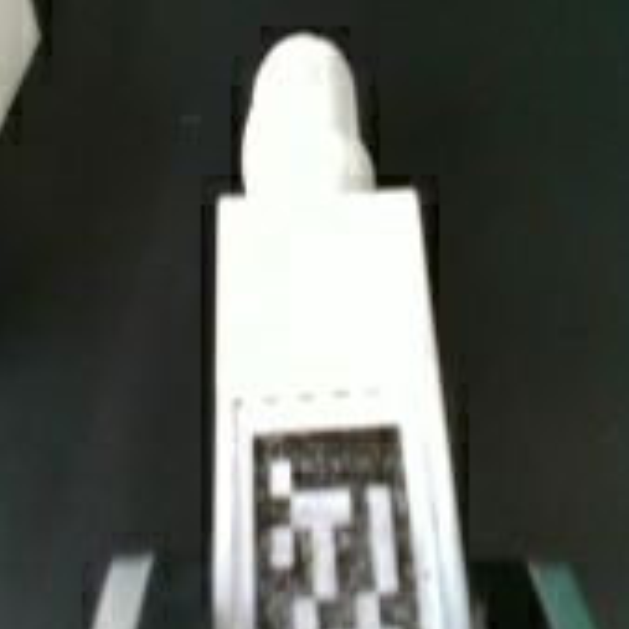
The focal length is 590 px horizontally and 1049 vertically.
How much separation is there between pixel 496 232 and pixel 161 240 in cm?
7.0

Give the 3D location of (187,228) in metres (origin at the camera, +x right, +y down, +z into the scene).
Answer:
(-0.026, -0.010, 0.121)

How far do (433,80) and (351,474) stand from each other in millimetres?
80

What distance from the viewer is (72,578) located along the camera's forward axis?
3.84 inches

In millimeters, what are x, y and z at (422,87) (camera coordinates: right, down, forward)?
(25, -30, 137)

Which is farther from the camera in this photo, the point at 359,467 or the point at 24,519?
the point at 24,519

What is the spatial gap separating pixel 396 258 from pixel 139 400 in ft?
0.17

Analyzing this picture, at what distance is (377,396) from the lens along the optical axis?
0.08m

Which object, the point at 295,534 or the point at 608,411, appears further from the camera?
the point at 608,411

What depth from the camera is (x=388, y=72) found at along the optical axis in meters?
0.14

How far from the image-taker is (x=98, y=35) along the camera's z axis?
0.449 feet

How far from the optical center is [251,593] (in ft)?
0.23

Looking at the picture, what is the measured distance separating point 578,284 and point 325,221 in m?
0.06

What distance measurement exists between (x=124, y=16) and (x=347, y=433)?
0.09 meters

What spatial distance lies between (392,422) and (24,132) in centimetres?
9.3

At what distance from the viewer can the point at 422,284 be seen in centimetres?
8.4

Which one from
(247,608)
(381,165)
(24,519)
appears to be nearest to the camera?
(247,608)

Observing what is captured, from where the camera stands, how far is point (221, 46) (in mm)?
138

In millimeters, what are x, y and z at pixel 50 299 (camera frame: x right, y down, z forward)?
(-52, -2, 114)

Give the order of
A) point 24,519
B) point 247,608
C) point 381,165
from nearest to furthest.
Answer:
point 247,608 < point 24,519 < point 381,165

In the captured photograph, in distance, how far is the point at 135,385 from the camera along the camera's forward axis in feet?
0.36

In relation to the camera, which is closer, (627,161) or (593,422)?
(593,422)

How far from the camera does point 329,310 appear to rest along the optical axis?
0.268 ft
